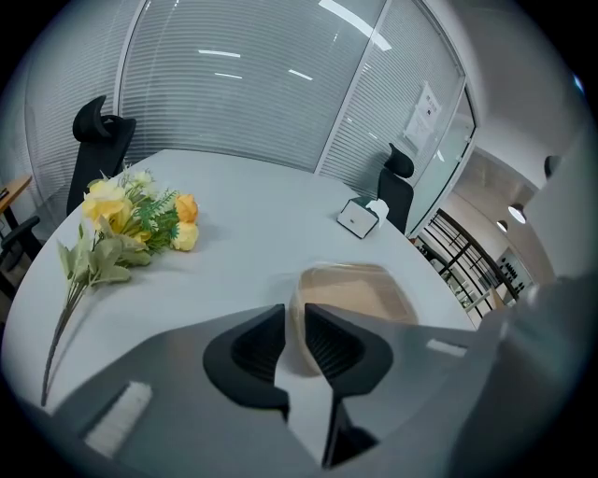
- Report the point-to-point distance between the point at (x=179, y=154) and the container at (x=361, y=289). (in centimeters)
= 74.8
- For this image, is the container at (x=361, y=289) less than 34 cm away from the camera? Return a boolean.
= true
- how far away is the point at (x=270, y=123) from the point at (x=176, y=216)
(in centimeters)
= 63.4
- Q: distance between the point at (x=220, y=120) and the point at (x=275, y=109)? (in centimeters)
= 24.7
